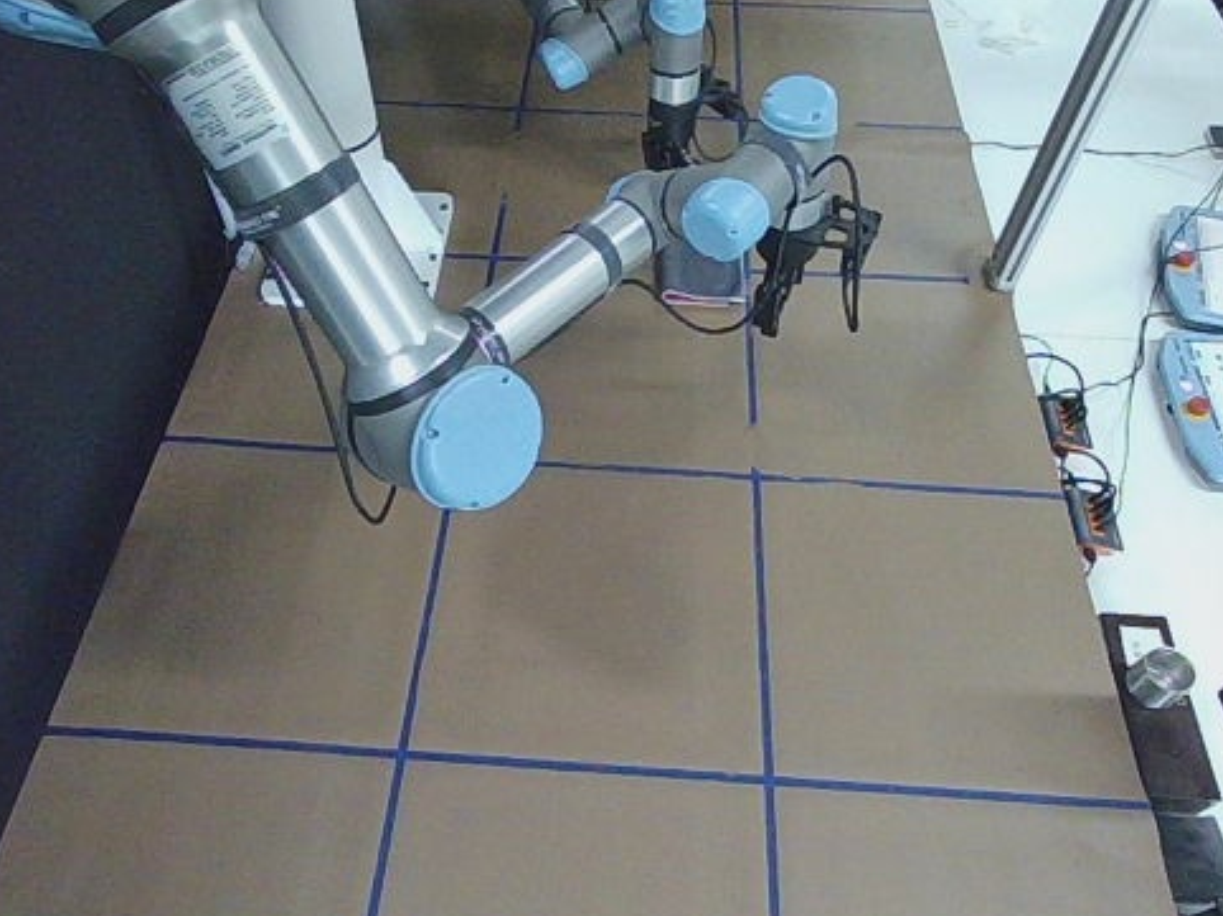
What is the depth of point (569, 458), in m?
1.256
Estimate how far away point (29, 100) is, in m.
1.037
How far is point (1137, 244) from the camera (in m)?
1.661
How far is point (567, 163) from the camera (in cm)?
163.0
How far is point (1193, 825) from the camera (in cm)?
105.0
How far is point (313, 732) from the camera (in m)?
1.037
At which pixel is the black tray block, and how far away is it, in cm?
(1168, 747), 106.6 cm
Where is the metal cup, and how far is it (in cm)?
(1155, 678), 108.4 cm
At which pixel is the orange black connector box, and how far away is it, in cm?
(1064, 412), 138.3 cm
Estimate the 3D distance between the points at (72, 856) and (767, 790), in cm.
72.5
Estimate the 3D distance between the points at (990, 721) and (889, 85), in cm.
127.0
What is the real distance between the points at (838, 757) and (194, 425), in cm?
93.5
